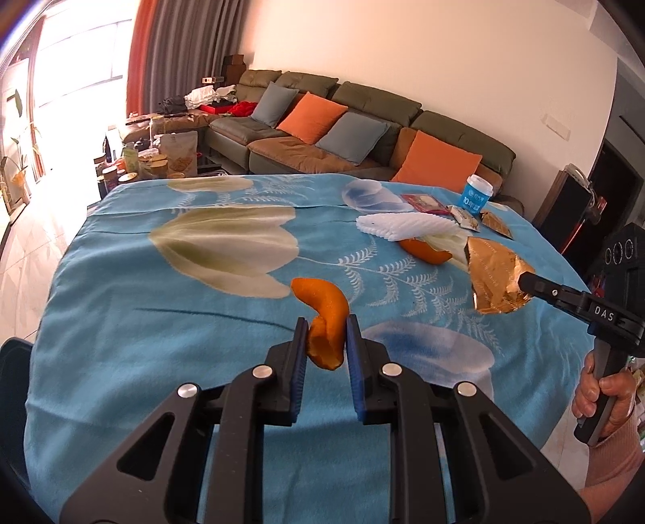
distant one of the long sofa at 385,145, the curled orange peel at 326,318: The long sofa
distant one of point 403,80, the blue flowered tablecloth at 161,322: Point 403,80
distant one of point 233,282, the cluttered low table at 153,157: The cluttered low table at 153,157
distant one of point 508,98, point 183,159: Point 508,98
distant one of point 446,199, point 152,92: Point 152,92
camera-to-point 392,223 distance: 10 in
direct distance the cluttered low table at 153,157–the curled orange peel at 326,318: 39 in
